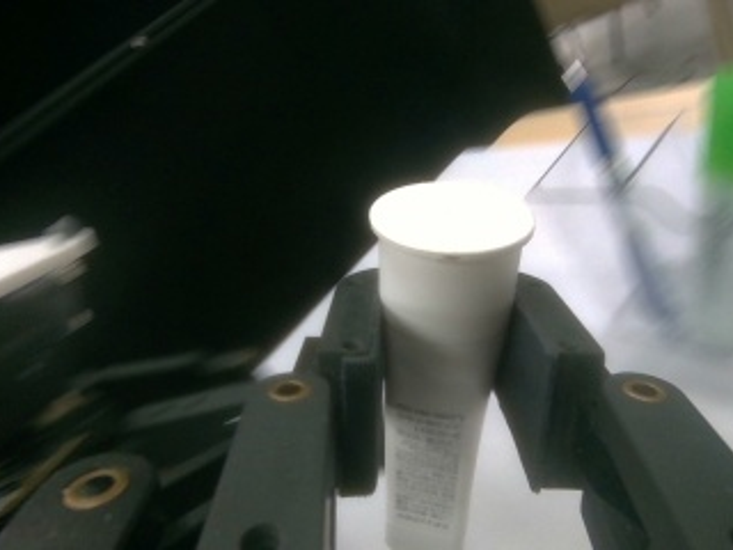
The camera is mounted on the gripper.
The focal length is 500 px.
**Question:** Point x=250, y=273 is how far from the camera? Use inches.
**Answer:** 42.9

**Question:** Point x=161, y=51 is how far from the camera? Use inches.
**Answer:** 37.8

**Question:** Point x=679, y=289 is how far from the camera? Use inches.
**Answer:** 8.2

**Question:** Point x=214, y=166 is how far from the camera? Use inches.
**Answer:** 40.3

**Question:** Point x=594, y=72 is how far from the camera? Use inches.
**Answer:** 82.0

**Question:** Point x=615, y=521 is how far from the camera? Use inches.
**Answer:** 2.5

